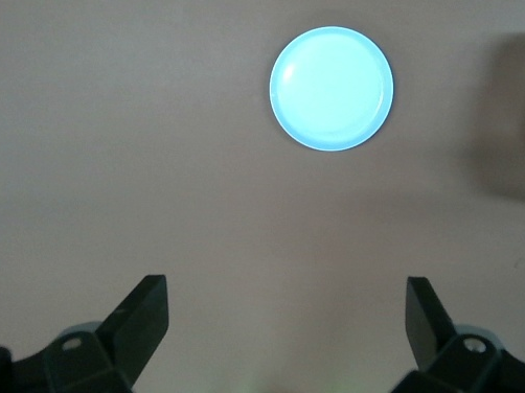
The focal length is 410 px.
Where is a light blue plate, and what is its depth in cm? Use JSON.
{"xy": [331, 85], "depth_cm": 62.3}
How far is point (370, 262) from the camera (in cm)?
66.5
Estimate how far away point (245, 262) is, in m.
0.67
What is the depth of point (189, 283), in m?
0.68
